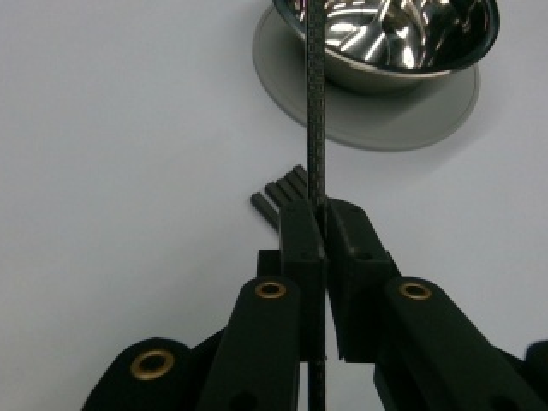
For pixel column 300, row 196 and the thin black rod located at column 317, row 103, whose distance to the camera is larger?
pixel column 300, row 196
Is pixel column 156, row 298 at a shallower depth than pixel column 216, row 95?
yes
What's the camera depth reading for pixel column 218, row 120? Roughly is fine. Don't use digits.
twenty-three centimetres
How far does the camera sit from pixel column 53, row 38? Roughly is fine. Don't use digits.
twenty-five centimetres
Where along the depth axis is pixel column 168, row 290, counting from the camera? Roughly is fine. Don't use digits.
eighteen centimetres
